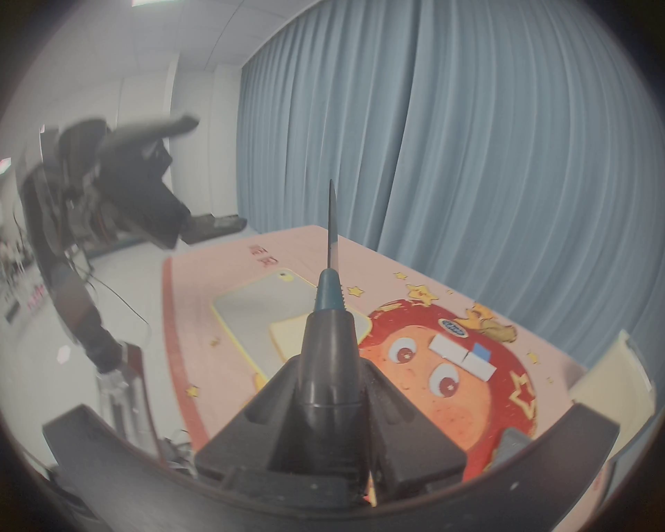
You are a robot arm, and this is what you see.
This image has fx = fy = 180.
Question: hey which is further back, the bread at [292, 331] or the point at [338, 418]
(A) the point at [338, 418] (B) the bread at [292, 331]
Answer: B

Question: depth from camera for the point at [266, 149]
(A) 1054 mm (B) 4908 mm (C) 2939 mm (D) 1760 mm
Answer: D

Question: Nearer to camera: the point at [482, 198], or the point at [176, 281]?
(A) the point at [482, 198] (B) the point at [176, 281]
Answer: B

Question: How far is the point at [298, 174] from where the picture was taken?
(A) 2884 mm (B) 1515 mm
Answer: B

